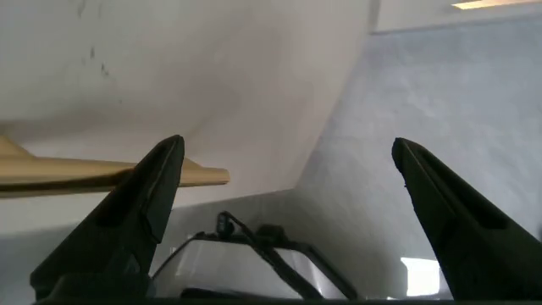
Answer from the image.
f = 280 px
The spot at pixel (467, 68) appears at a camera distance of 0.666 m.
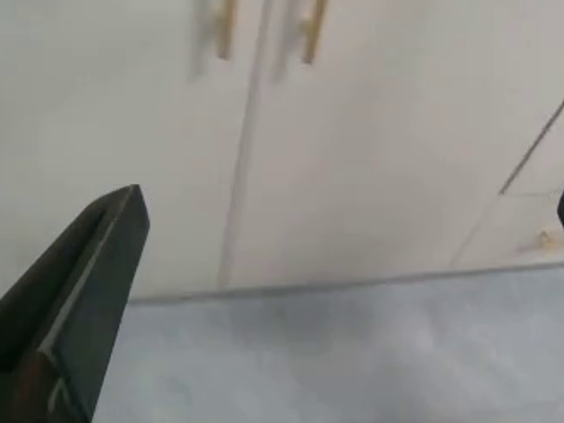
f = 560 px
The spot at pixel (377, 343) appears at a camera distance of 0.987 m.
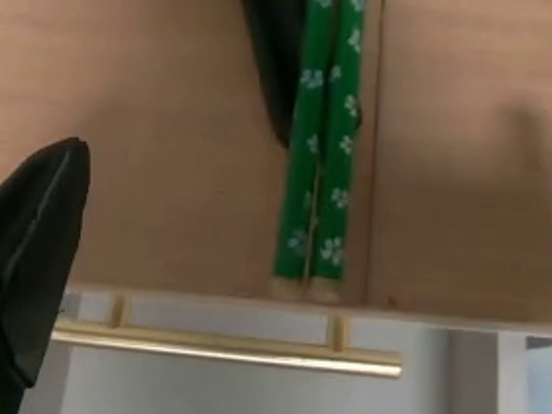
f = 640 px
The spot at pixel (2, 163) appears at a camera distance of 0.158 m.
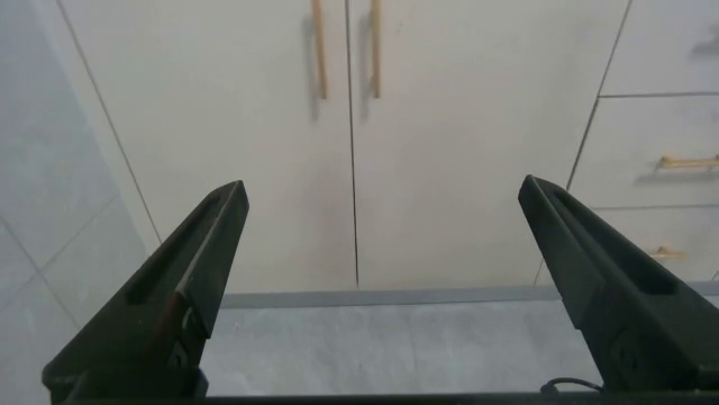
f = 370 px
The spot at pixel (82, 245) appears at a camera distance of 0.576 m.
